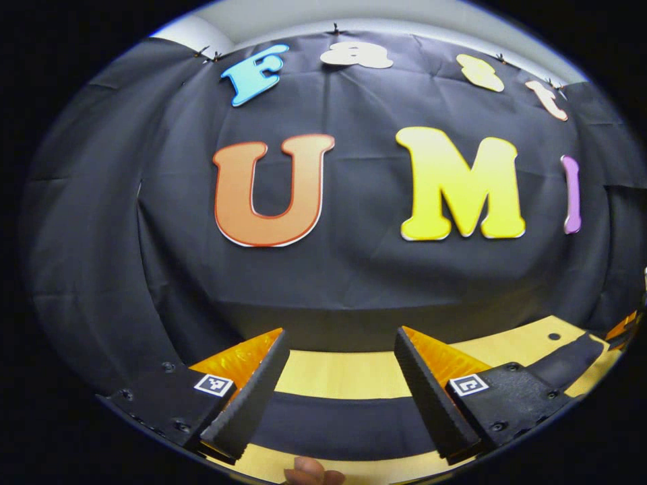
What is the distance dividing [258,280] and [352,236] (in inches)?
7.99

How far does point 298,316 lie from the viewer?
40.7 centimetres

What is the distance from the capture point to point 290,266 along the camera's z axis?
1.250 ft

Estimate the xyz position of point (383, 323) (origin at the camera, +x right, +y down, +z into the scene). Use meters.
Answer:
(0.114, 0.182, 0.384)

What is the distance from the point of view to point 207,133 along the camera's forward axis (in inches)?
15.98

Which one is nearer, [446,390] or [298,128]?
[446,390]

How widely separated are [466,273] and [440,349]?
306mm

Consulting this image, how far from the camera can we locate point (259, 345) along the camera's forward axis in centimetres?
11.5

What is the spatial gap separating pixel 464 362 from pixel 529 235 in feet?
1.406

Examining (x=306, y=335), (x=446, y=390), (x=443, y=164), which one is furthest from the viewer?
(x=306, y=335)

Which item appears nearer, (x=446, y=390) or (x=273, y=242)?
(x=446, y=390)

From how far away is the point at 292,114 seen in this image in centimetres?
36.9

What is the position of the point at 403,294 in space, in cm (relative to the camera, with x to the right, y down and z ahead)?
(14.3, 10.6, 36.0)

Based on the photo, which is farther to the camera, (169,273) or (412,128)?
(169,273)

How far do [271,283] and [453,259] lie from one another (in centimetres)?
33.9

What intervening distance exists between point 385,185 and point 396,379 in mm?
451

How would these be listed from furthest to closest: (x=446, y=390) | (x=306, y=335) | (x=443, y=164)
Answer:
(x=306, y=335) → (x=443, y=164) → (x=446, y=390)

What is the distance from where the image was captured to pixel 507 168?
11.45 inches

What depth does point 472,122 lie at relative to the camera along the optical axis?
0.974 feet

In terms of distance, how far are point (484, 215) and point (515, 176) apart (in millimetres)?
141

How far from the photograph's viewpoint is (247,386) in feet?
0.235

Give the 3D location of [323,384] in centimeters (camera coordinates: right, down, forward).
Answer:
(-0.9, 34.6, 37.1)

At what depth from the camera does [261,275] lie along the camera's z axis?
0.395 m
